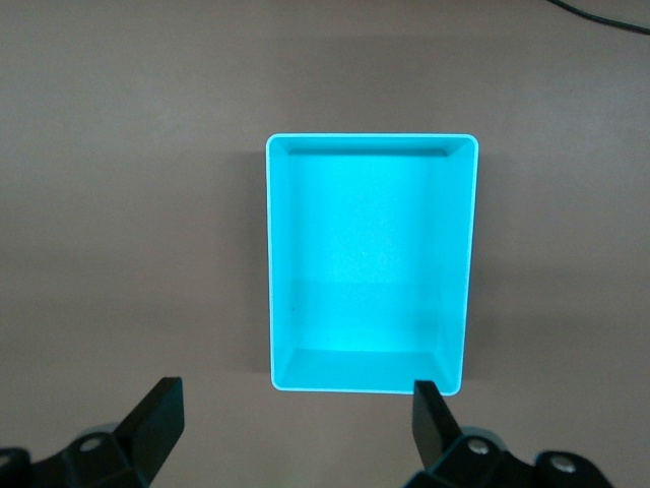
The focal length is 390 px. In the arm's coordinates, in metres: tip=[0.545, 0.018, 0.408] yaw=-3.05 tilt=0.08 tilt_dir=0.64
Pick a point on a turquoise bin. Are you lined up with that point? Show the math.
Turquoise bin: at (371, 210)
Going straight down, the gripper lands at: (335, 243)
Offset right in the picture ≈ 0.050 m
Offset up in the picture ≈ 0.046 m
Picture right, in the arm's axes = (cos(yaw), sin(yaw)) = (cos(-3.05), sin(-3.05)) = (-0.996, -0.091)
Picture up, in the arm's axes = (-sin(yaw), cos(yaw)) = (0.091, -0.996)
Move = offset right × picture right + offset up × picture up = 0.050 × (-0.996, -0.091) + 0.046 × (0.091, -0.996) = (-0.046, -0.050) m
Target = tip + move = (0.545, 0.018) + (-0.046, -0.050) = (0.499, -0.032) m
Length of the move = √((-0.046)² + (-0.050)²) = 0.068 m
Lined up (within 0.02 m)? 0.068 ≥ 0.02, so no
